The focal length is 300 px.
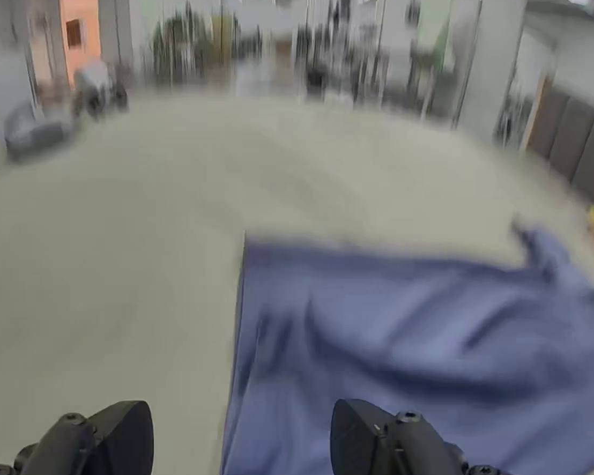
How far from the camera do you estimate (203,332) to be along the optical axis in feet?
0.765

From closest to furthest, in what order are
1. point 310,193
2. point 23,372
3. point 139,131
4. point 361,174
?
point 23,372 → point 310,193 → point 361,174 → point 139,131

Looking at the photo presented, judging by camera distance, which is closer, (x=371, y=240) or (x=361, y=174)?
(x=371, y=240)

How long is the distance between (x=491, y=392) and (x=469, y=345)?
0.177 ft

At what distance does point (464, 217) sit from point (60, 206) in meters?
0.657

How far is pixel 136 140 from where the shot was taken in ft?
1.995

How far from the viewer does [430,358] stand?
24.2 cm

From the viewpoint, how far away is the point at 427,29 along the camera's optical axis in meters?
3.414

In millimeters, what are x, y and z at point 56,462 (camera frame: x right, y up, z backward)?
(-47, -46, -36)

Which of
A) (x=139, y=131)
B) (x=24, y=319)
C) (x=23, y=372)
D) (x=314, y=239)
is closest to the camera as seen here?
(x=23, y=372)

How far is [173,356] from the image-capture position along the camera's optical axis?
209mm

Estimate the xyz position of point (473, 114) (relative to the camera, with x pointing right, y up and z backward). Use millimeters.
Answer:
(1995, 1376, -2918)

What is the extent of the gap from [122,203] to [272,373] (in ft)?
1.048

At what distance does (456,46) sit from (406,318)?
169.65 inches

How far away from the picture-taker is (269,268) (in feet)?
1.006

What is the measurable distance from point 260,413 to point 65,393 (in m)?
0.151

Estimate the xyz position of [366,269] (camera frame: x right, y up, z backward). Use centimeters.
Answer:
(7.7, -3.4, -32.8)

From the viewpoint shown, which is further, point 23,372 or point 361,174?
point 361,174

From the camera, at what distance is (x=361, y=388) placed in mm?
216

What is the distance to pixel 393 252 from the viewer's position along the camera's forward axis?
36.3 cm

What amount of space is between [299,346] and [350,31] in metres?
4.282

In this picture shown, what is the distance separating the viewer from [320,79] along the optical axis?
3.738 metres

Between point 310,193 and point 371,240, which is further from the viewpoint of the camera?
point 310,193
